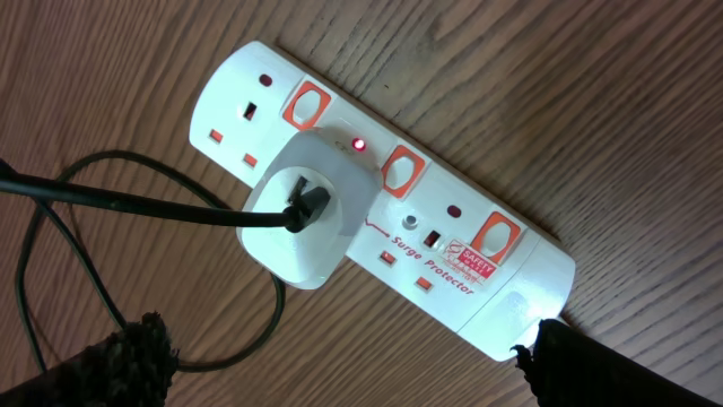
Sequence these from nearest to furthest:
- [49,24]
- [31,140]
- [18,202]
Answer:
[49,24], [31,140], [18,202]

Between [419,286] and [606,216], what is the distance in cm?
9.8

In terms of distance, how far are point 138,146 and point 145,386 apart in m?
0.20

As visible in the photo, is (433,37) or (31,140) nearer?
(433,37)

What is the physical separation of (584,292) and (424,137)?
118mm

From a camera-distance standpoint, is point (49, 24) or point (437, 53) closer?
point (437, 53)

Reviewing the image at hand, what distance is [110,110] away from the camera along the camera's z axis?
0.764 ft

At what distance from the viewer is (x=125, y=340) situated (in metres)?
0.07

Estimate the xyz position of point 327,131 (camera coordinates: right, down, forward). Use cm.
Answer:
(-1.5, -3.3, 17.5)

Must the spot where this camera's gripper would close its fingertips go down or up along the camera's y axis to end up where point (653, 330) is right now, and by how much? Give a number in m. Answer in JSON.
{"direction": "down", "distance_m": 0.032}

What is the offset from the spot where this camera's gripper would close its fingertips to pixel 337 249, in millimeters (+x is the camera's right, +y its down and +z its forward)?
(-9, -15, 59)

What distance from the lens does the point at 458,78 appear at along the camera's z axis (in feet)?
0.59

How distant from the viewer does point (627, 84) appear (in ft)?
0.53

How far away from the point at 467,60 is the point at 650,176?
0.333ft

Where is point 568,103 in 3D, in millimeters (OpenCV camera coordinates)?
(98, -46, 170)

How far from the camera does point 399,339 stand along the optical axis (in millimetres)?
228

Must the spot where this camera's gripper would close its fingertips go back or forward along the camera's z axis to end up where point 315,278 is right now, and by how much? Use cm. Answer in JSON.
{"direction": "forward", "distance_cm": 6.6}

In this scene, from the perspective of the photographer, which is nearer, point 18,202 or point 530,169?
point 530,169

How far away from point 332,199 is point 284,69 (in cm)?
7.4

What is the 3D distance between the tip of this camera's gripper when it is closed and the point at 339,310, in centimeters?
14.2

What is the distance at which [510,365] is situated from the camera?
8.40 inches

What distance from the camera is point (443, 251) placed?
17.6 centimetres

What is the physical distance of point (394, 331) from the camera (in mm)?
227

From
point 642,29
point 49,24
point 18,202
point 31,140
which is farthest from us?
point 18,202

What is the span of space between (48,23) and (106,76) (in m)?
0.05

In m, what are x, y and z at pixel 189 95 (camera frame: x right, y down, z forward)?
(-0.100, -0.063, 0.216)

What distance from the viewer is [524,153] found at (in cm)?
18.1
